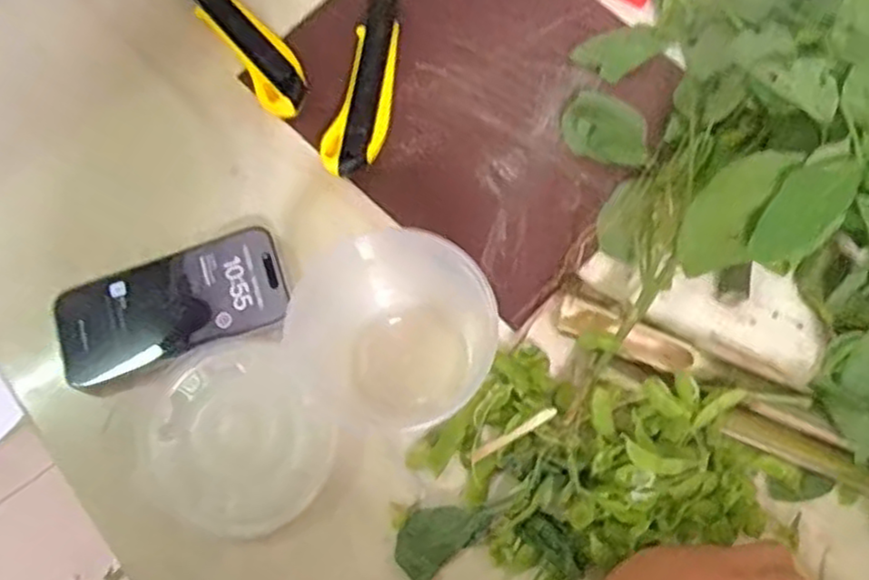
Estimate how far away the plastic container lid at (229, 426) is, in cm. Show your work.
Edges: (239, 337), (239, 539)
Actual size ~ 11.9 cm
Size in pixels = 539 - 337 = 202 px
Focal length ~ 720 px
Distance = focal length * actual size / size in pixels = 720 * 11.9 / 202 = 42.4 cm
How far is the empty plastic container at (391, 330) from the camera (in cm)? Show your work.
Edges: (282, 330), (499, 330)
Actual size ~ 12.3 cm
Size in pixels = 499 - 282 = 217 px
Distance = focal length * actual size / size in pixels = 720 * 12.3 / 217 = 40.8 cm
